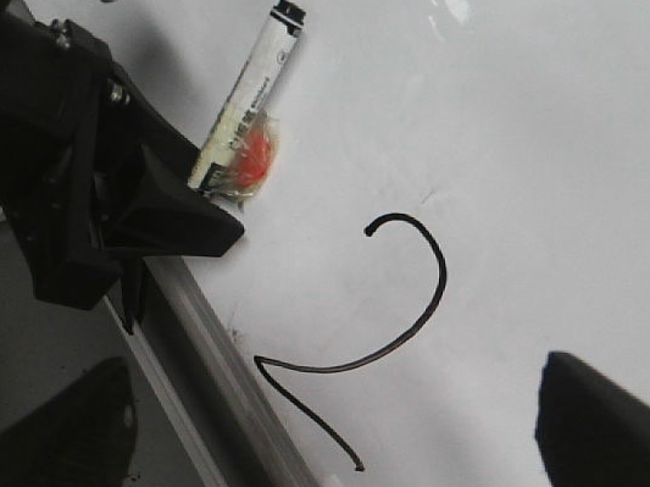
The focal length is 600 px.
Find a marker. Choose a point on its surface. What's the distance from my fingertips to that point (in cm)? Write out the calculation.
Where the fingertips would meet: pixel (348, 398), depth ≈ 11.7 cm
Marker: pixel (276, 40), depth ≈ 27.3 cm
Ahead = object depth - fingertip depth = 27.3 - 11.7 = 15.6 cm
Right of the fingertips ≈ -3.2 cm
Down from the fingertips ≈ -12.1 cm
Straight-line distance = √(ahead² + right² + down²) = √(15.6² + (-3.2)² + (-12.1)²) = 20.0 cm
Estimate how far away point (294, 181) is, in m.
0.288
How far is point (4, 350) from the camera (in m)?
1.110
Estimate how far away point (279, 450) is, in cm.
28.9
